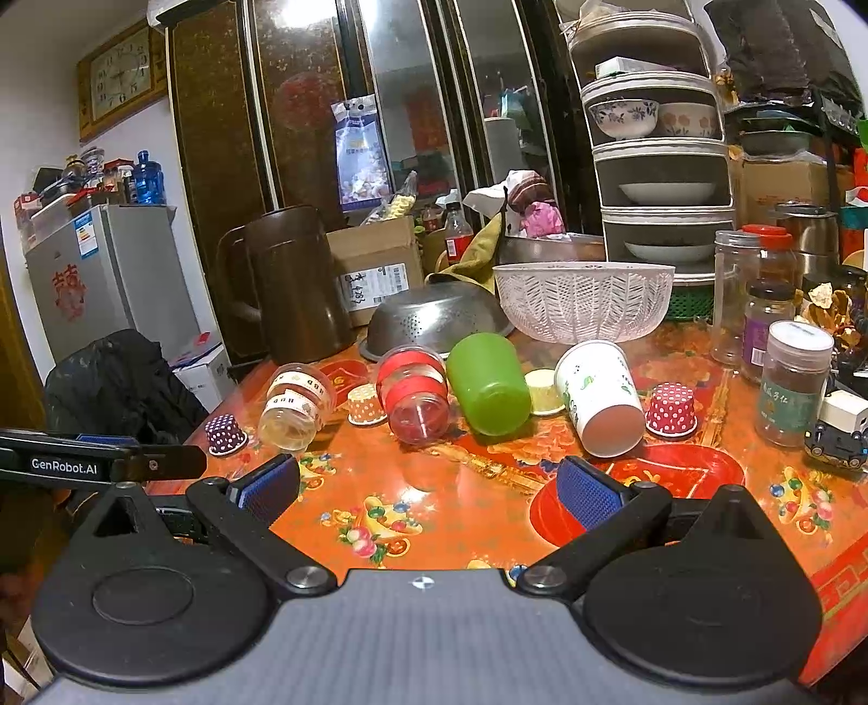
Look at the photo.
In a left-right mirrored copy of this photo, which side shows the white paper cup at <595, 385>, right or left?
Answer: left
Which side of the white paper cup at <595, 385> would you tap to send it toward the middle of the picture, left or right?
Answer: right
